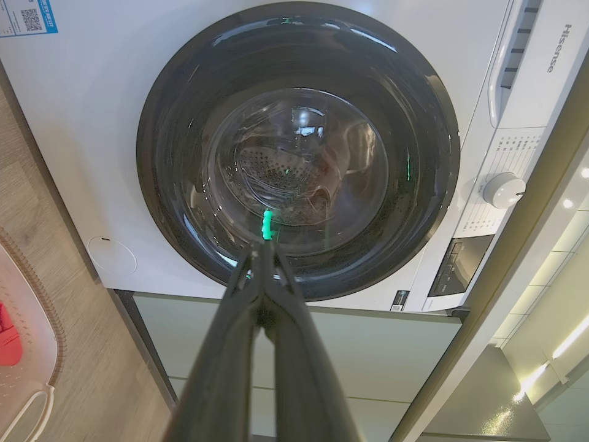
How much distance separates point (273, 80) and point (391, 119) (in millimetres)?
166

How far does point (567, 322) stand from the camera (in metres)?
1.200

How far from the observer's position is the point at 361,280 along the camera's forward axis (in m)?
0.556

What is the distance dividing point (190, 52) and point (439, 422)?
1.605 m

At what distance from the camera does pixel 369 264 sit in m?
0.541

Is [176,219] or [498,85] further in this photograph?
[176,219]

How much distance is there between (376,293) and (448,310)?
0.592ft

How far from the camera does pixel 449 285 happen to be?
603mm

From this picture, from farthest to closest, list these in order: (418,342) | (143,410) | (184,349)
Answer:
(143,410) > (184,349) > (418,342)

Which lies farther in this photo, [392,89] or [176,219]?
[176,219]

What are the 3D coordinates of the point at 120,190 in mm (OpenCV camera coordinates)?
(-313, -55, 515)

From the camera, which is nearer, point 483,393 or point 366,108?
point 366,108

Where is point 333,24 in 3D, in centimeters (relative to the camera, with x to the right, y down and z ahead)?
(4.3, -21.9, 33.0)

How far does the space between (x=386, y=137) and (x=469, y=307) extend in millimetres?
447

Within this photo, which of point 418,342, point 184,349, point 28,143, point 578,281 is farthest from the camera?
point 578,281

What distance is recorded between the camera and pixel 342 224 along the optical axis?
0.536m

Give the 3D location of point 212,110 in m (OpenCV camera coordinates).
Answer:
(-0.117, -0.158, 0.417)

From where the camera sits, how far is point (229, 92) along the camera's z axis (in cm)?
40.2

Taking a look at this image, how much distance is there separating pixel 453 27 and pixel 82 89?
507 millimetres

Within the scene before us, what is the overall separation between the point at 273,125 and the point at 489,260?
47.5cm

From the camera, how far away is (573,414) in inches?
51.29

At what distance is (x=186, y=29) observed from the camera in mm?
361

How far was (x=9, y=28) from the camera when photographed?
37.1 cm
